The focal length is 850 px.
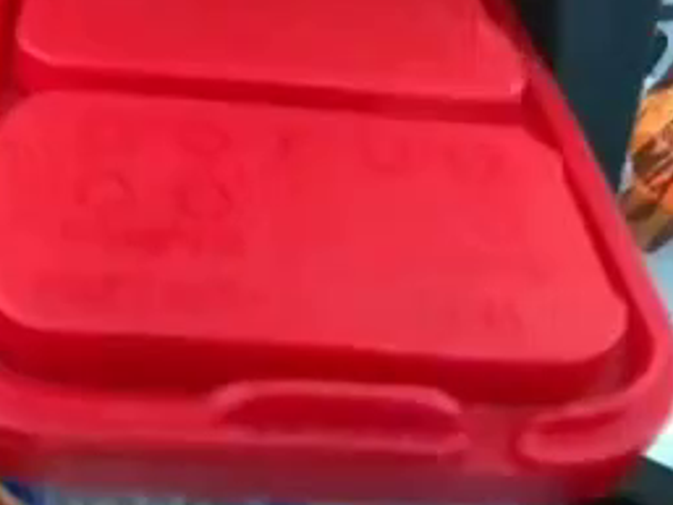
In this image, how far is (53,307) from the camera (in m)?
0.05

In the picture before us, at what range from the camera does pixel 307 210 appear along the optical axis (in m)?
0.06

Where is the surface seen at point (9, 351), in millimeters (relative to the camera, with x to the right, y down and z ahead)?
(-19, 6, 47)

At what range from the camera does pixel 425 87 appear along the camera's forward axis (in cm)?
6.5

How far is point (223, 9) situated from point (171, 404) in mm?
32

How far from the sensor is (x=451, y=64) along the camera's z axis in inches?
2.65

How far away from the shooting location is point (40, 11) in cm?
6.1

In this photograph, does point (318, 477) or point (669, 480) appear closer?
point (318, 477)

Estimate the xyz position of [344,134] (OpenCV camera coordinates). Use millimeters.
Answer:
(0, -8, 60)

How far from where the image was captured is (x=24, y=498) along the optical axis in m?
0.05

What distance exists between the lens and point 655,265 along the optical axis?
548mm

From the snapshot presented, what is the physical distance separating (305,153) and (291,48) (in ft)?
0.03

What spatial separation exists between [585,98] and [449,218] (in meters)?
0.03

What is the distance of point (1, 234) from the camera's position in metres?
0.05

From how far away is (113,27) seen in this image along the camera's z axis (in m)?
0.06

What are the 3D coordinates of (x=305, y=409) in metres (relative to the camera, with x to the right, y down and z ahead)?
(-0.002, 0.009, 0.050)

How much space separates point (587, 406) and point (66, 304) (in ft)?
0.10

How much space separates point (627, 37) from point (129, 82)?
0.151 ft

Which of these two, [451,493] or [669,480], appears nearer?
[451,493]

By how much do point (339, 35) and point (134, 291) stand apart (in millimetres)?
29
